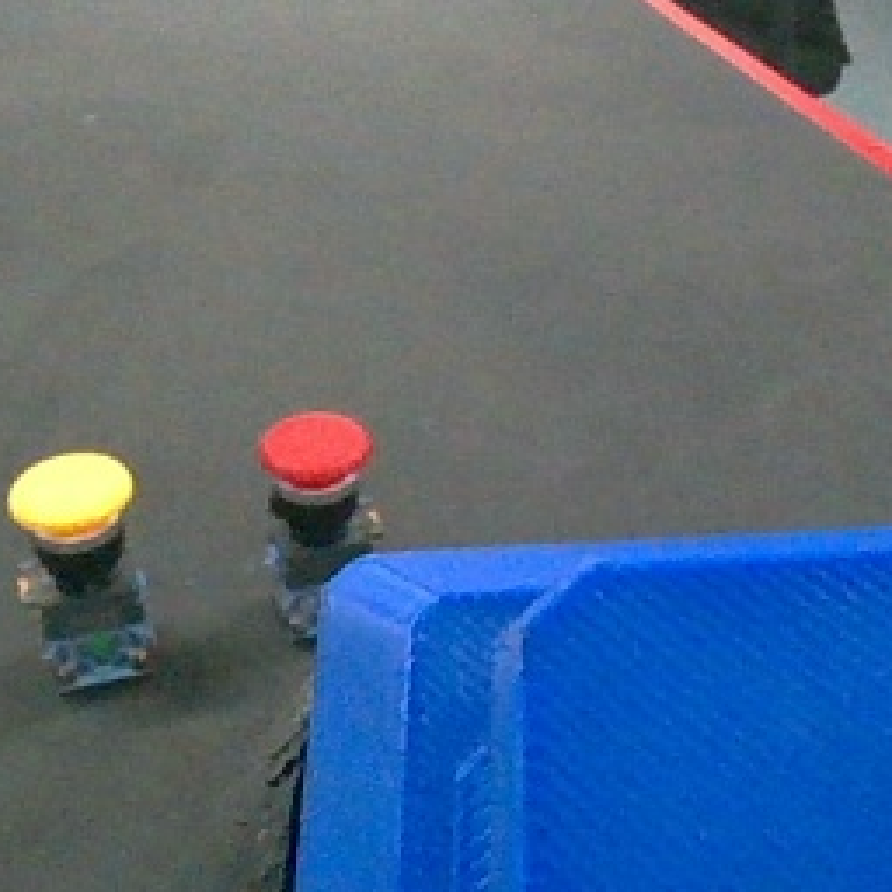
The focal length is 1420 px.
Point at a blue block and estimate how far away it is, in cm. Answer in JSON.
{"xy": [743, 865], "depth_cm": 6.5}
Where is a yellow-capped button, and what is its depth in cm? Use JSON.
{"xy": [71, 500], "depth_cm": 45.4}
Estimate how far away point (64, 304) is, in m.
0.738
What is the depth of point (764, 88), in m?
1.074
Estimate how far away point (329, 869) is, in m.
0.070
